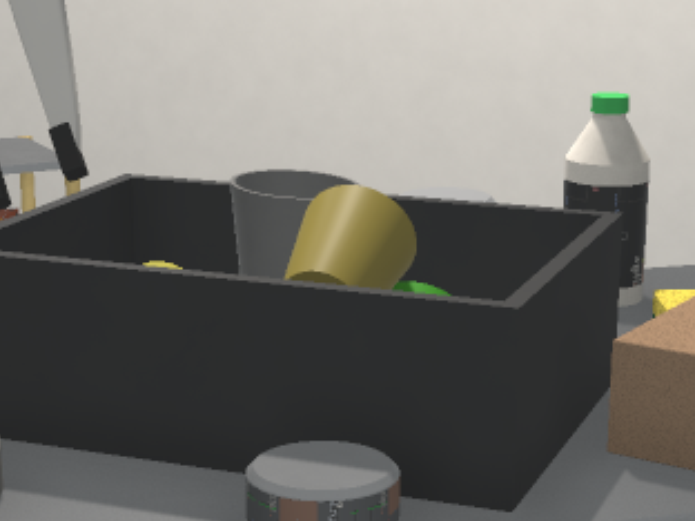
How far back from the lens is the cup located at (353, 239)?
A. 40.7 in B. 27.6 in
Answer: A. 40.7 in
Guess how far the can located at (321, 495) is from the lens.
A. 36.1 in B. 18.8 in
Answer: A. 36.1 in
Quick one: depth of the surface at (326, 372)?
A. 26.6 in B. 17.9 in C. 39.5 in
Answer: C. 39.5 in
With the surface at (640, 413) as zero, what's the depth of the surface at (615, 188)?
A. 12.7 in B. 19.9 in
Answer: A. 12.7 in
